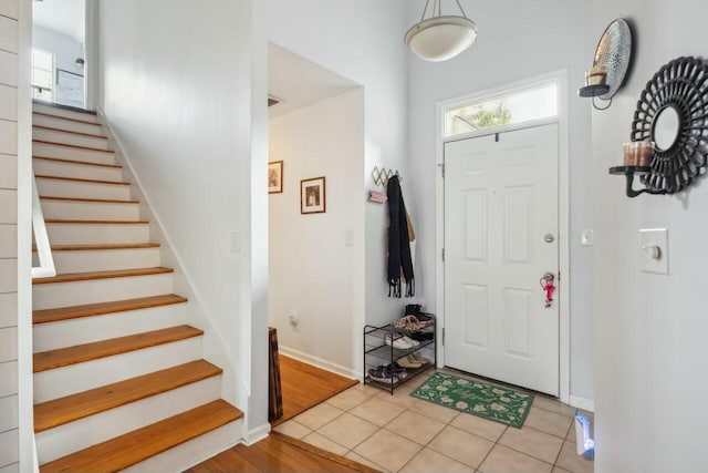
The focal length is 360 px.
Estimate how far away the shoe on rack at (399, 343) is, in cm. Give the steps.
Endpoints: (384, 339), (418, 345)
Real span ≈ 28.8 cm
Span in the image = √((418 - 384)² + (345 - 339)²) = 35 px
Distance from the camera = focal length · real span / span in the image = 360 · 28.8 / 35 = 296.2 cm
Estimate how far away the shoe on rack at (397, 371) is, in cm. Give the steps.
Endpoints: (385, 367), (407, 371)
Real span ≈ 17.6 cm
Span in the image = √((407 - 385)² + (371 - 367)²) = 22 px
Distance from the camera = focal length · real span / span in the image = 360 · 17.6 / 22 = 288.0 cm
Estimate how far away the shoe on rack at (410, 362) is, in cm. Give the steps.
Endpoints: (396, 362), (424, 362)
Real span ≈ 23.0 cm
Span in the image = 424 - 396 = 28 px
Distance from the camera = focal length · real span / span in the image = 360 · 23.0 / 28 = 295.7 cm
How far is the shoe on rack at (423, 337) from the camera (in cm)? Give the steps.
Endpoints: (410, 336), (434, 336)
Real span ≈ 20.9 cm
Span in the image = 434 - 410 = 24 px
Distance from the camera = focal length · real span / span in the image = 360 · 20.9 / 24 = 313.5 cm
